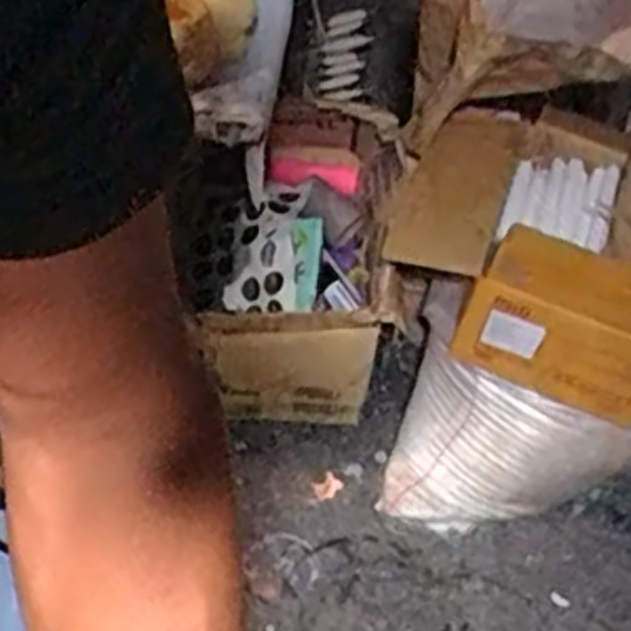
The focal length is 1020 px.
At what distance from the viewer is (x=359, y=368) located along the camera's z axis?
1382 millimetres

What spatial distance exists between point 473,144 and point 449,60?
0.131m

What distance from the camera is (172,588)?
0.380m

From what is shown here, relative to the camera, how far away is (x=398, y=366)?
1.489 m

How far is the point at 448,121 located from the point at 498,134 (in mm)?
99

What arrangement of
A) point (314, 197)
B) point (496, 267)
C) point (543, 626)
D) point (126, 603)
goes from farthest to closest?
point (314, 197)
point (543, 626)
point (496, 267)
point (126, 603)

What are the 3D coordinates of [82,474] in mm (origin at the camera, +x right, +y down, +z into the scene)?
(-88, 60, 384)

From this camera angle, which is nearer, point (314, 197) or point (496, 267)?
point (496, 267)

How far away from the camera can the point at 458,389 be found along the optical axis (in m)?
1.355

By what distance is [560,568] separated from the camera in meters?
1.369

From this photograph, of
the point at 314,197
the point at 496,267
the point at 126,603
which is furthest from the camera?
the point at 314,197

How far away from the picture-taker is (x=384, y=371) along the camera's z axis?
149.9 centimetres

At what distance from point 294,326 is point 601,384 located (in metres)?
0.402

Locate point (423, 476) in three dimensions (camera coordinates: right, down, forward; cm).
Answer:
(14.9, 22.2, 140.0)

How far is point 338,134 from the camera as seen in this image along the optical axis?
4.985 ft

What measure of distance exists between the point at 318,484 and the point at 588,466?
0.370 meters

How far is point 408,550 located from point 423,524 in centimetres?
4.1

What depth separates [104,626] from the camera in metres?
0.383

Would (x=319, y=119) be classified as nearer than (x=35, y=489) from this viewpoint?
No

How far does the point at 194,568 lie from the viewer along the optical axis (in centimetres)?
38.0

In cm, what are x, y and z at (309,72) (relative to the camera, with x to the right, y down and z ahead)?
(-1.1, -46.6, 194.7)

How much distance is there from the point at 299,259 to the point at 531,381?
34.3 centimetres
